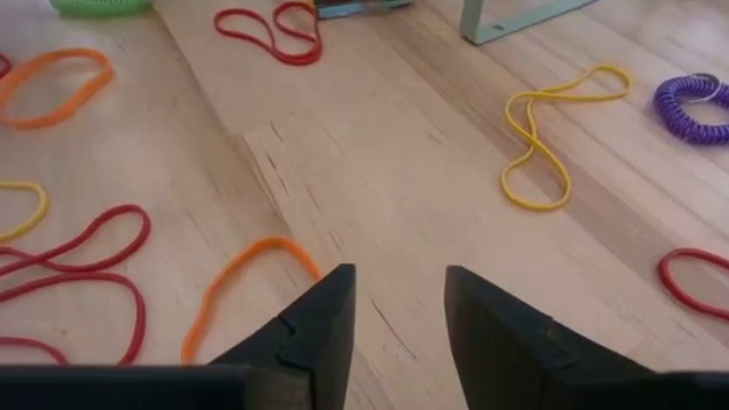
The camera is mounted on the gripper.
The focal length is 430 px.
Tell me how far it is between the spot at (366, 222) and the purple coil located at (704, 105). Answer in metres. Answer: It's about 0.206 metres.
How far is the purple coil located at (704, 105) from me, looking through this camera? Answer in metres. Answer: The purple coil located at (704, 105) sits about 0.236 metres away.
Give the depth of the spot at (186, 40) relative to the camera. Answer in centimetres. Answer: Maybe 26.9 centimetres.
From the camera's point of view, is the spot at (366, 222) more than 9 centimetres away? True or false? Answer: true
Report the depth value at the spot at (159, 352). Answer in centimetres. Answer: Close to 15.0 centimetres.
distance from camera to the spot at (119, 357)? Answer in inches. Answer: Its depth is about 5.9 inches.
